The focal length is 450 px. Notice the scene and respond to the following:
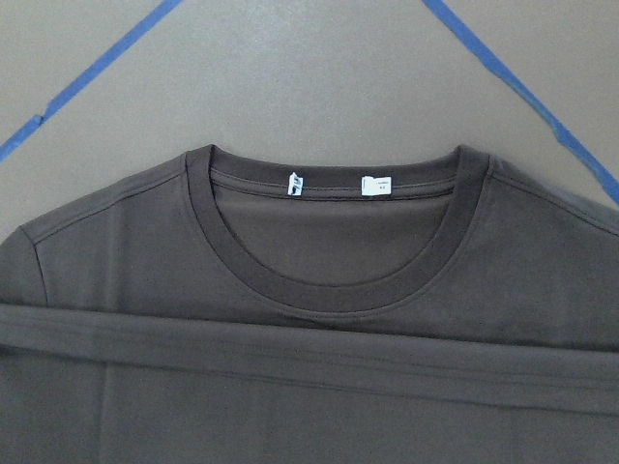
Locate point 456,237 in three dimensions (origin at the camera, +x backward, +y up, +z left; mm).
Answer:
(-287, -4, -93)

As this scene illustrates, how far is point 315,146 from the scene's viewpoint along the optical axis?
30.5cm

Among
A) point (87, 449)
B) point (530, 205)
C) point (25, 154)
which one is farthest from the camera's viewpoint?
point (25, 154)

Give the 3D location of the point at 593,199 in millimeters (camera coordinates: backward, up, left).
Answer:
(-278, 19, -176)

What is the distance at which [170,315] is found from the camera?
0.307 meters

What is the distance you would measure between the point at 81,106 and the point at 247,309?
195 mm

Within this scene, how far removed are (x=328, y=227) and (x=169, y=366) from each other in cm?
14.3

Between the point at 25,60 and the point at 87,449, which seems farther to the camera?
the point at 25,60

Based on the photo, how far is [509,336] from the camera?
10.89 inches

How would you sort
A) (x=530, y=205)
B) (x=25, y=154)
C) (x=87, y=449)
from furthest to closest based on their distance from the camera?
(x=25, y=154) → (x=87, y=449) → (x=530, y=205)

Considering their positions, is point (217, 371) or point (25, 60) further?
point (25, 60)

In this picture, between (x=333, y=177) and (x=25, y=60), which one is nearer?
(x=333, y=177)

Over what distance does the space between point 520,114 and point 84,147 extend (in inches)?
11.95

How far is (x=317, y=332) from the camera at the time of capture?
29.3 centimetres

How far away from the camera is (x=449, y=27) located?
30.0 centimetres

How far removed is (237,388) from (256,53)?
0.231 meters

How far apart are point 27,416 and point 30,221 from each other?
13.7 cm

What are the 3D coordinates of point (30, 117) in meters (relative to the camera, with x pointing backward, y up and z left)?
(-0.335, 0.085, 0.211)

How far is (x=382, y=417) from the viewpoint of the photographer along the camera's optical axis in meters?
0.282

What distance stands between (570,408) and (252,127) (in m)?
0.270

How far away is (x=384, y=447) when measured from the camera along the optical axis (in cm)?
28.0

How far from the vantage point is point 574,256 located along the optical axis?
0.276 meters

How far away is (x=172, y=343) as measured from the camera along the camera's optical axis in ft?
0.996
